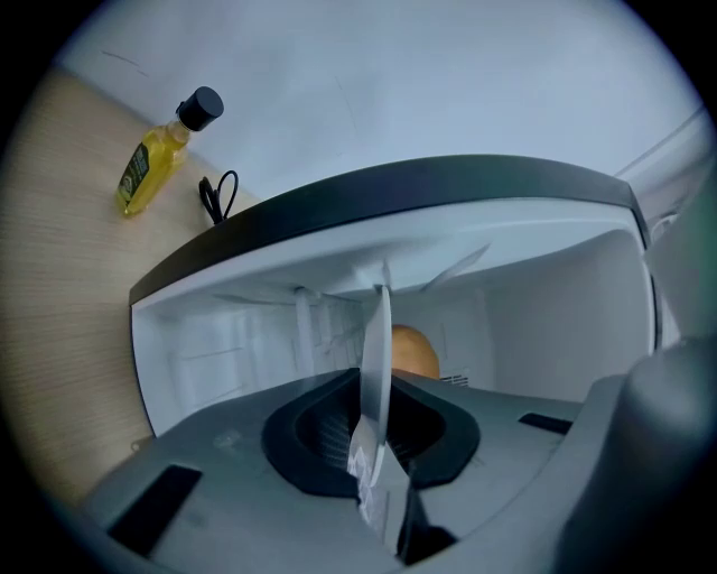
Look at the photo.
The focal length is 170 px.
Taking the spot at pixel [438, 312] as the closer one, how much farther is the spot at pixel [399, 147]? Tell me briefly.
Approximately 5.8 centimeters.
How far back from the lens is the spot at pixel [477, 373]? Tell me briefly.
Close to 21.2 centimeters.
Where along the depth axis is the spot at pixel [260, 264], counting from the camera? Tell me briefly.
6.6 centimeters, roughly.
